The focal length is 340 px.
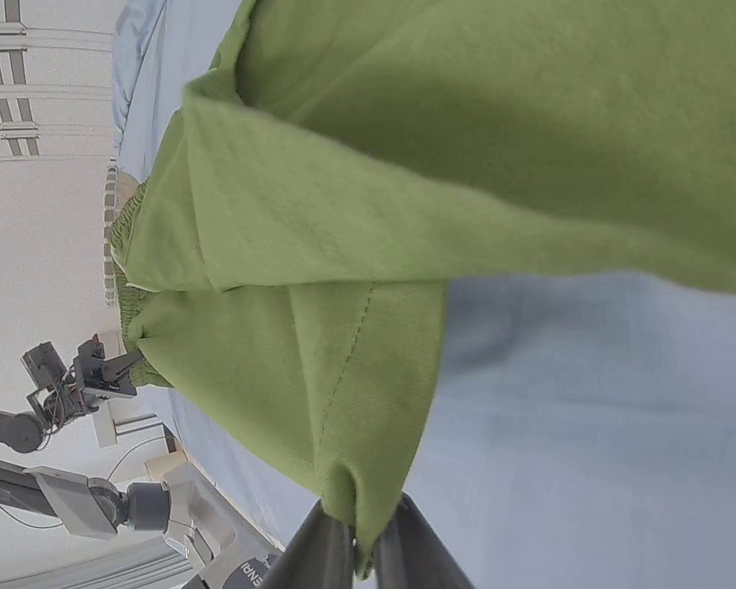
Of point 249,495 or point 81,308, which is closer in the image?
point 249,495

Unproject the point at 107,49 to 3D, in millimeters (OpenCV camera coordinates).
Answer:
(-1126, -1105, 1088)

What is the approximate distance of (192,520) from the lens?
1.331 ft

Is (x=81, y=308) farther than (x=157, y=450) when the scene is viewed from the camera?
No

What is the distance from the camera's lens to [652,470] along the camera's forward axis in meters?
0.07

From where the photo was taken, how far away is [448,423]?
4.81 inches

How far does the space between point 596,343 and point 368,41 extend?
5.38 inches

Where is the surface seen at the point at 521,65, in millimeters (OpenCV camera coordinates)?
(42, -63, 80)

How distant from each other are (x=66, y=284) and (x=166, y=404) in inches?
106.15

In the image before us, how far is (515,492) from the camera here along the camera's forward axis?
4.04 inches

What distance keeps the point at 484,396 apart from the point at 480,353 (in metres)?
0.01

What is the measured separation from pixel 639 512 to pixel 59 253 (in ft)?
10.60

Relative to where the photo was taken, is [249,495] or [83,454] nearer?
[249,495]

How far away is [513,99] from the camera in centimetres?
8.4

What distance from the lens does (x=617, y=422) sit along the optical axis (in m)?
0.08

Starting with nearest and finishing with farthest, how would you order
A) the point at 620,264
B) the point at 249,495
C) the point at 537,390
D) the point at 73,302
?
the point at 620,264, the point at 537,390, the point at 249,495, the point at 73,302

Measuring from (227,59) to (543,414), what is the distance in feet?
0.79

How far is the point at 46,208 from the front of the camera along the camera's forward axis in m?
1.90

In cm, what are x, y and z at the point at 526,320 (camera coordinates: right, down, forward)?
(4.8, 0.8, 9.9)

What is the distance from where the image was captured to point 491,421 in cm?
10.9

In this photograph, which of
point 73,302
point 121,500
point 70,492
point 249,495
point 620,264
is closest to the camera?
point 620,264

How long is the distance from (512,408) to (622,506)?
0.153 feet

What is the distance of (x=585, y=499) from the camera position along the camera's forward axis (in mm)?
85
